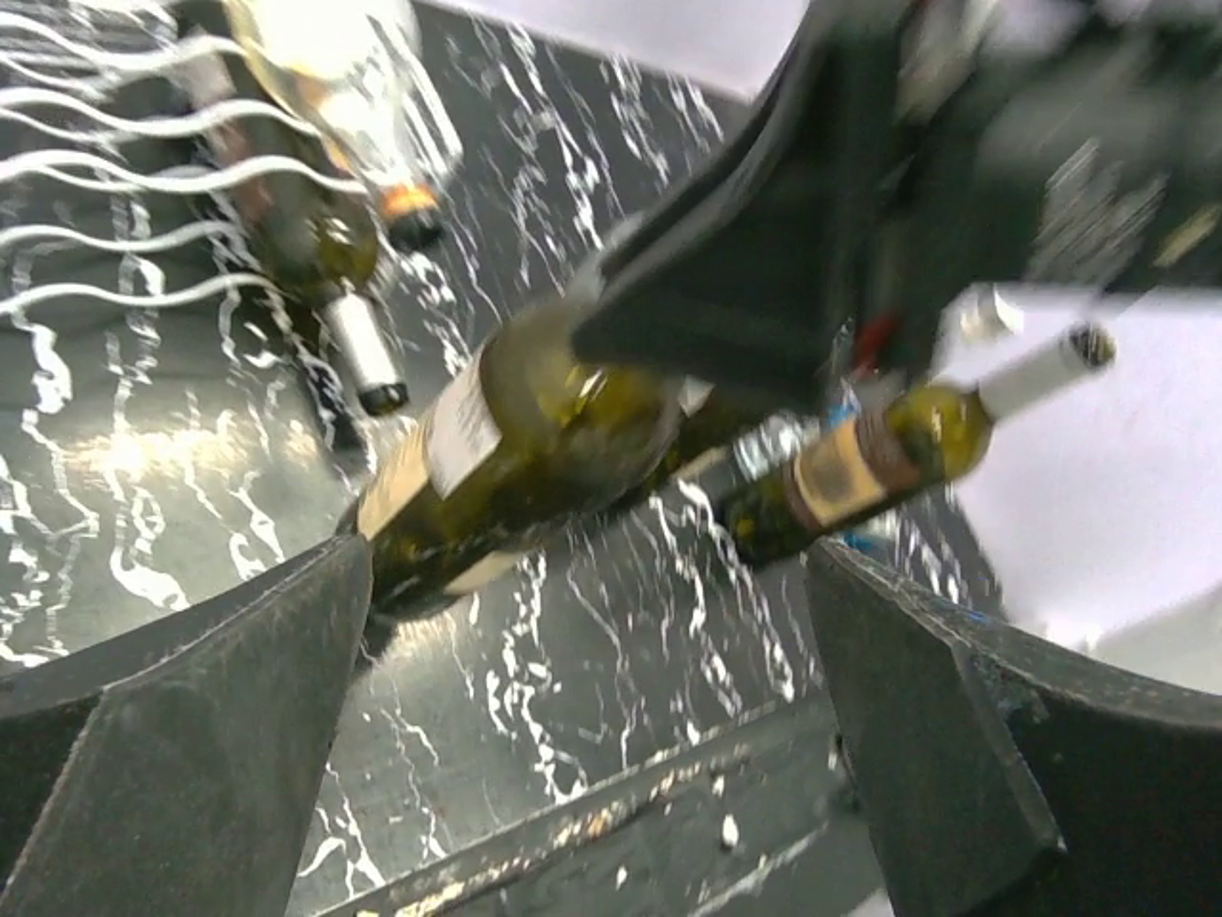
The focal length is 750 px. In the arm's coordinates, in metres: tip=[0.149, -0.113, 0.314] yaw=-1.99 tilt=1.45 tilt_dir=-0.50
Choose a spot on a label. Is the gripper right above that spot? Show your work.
Label: at (464, 434)
Spot straight below the gripper: (256, 770)
Gap right in the picture: about 0.005 m
Gap up in the picture: about 0.081 m
Picture right, in the arm's axes = (cos(yaw), sin(yaw)) = (cos(-1.99), sin(-1.99)) = (-0.407, -0.913)
Picture up, in the arm's axes = (-sin(yaw), cos(yaw)) = (0.913, -0.407)
Move = gap right * picture right + gap up * picture up = 0.005 * (-0.407, -0.913) + 0.081 * (0.913, -0.407) = (0.072, -0.038) m
New position = tip + move = (0.149, -0.113) + (0.072, -0.038) = (0.221, -0.151) m
Distance to move = sqrt(0.072^2 + (-0.038)^2) = 0.081 m
Lined up (within 0.02 m)? 0.081 >= 0.02, so no
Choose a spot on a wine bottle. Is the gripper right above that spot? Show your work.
Wine bottle: at (312, 234)
Spot straight below the gripper: (256, 770)
Gap right in the picture: about -0.048 m (as if seen from straight overhead; perspective puts the point's pixel right of the landing spot)
Gap up in the picture: about 0.284 m
Picture right, in the arm's axes = (cos(yaw), sin(yaw)) = (cos(-1.99), sin(-1.99)) = (-0.407, -0.913)
Picture up, in the arm's axes = (-sin(yaw), cos(yaw)) = (0.913, -0.407)
Move = gap right * picture right + gap up * picture up = -0.048 * (-0.407, -0.913) + 0.284 * (0.913, -0.407) = (0.279, -0.072) m
New position = tip + move = (0.149, -0.113) + (0.279, -0.072) = (0.428, -0.185) m
Distance to move = sqrt(0.279^2 + (-0.072)^2) = 0.288 m
Lined up (within 0.02 m)? 0.288 >= 0.02, so no
